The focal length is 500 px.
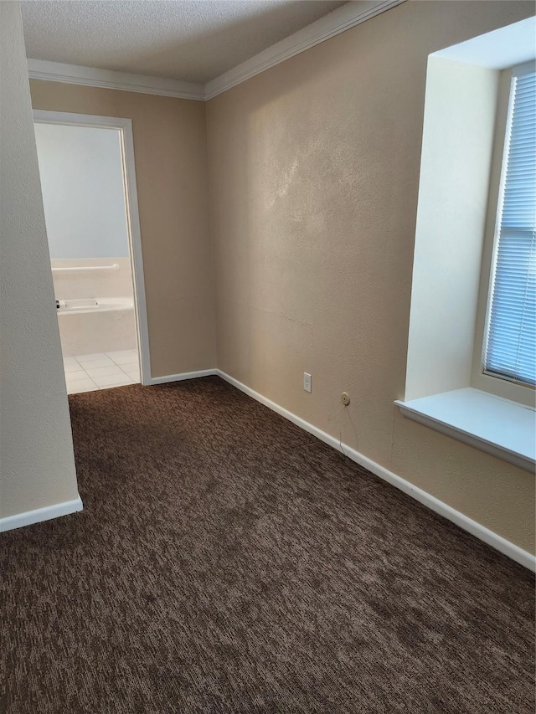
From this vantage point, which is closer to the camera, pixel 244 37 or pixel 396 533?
pixel 396 533

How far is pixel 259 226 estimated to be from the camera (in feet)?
11.3

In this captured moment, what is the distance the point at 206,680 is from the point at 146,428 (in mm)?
1992

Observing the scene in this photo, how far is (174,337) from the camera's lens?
4.21m

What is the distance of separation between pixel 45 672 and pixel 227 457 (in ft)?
4.88

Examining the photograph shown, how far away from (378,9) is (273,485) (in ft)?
7.53

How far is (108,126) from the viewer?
3637 mm

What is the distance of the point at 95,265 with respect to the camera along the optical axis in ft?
18.8

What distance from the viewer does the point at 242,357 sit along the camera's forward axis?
3975mm

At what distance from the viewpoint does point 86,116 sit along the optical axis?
3.52 meters

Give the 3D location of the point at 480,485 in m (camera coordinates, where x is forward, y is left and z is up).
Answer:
(2.05, -0.88, -0.53)

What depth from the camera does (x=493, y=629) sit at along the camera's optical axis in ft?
5.32

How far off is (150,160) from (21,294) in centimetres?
216

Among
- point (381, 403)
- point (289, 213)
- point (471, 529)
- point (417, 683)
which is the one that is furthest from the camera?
point (289, 213)

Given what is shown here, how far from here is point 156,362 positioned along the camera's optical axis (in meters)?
4.18

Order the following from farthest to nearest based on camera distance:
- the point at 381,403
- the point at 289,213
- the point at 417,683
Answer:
the point at 289,213, the point at 381,403, the point at 417,683

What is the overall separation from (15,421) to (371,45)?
2337mm

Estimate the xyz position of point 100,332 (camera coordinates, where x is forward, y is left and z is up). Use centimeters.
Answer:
(533, 180, 26)

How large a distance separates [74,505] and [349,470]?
1403 millimetres

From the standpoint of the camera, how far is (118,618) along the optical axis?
5.54 ft

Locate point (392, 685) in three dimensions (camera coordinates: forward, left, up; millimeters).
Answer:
(1431, -359, -947)

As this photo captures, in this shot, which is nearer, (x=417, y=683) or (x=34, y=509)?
(x=417, y=683)

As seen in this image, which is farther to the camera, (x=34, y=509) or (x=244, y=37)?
(x=244, y=37)
